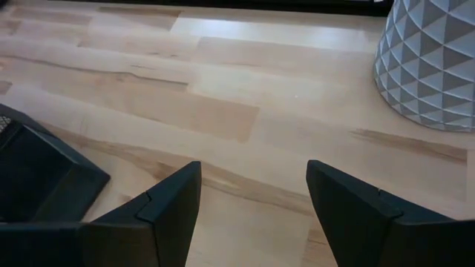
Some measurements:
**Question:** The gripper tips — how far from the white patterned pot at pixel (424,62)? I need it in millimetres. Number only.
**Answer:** 145

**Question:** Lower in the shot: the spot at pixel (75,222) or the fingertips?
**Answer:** the spot at pixel (75,222)

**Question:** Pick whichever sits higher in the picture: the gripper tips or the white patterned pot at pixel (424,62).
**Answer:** the white patterned pot at pixel (424,62)

